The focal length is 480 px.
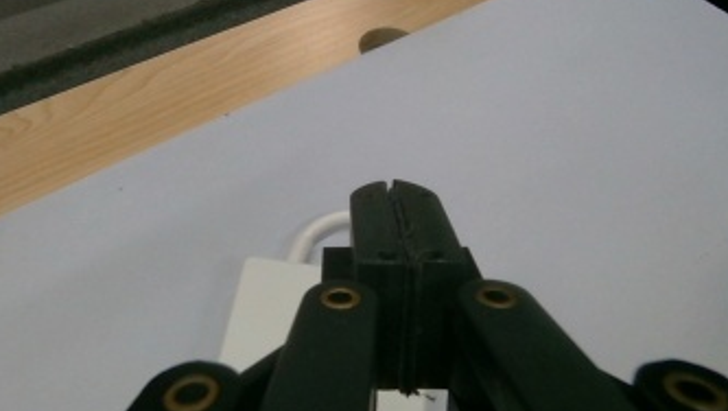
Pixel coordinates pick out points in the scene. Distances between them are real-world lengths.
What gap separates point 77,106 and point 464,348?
1.064 feet

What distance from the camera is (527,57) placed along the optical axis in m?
0.34

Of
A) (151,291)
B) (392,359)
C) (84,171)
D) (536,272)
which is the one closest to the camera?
(392,359)

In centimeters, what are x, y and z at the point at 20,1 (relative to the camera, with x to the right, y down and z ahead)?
(-93.9, -55.9, 123.1)

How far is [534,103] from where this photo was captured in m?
0.32

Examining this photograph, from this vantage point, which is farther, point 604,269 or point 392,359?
point 604,269

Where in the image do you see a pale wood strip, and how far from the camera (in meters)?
(149,97), 0.316 meters

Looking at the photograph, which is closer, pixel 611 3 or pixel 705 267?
pixel 705 267

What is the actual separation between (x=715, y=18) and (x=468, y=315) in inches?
17.73

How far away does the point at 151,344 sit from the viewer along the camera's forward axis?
21.3cm

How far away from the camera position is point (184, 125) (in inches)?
12.08

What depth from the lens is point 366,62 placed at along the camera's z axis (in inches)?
12.79

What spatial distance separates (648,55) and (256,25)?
296 mm

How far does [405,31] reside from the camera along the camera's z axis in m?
0.38

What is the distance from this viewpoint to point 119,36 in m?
1.20

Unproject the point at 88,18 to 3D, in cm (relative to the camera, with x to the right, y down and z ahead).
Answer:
(-73.7, -50.0, 121.6)

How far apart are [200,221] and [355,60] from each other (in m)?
0.16

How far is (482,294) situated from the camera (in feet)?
0.25
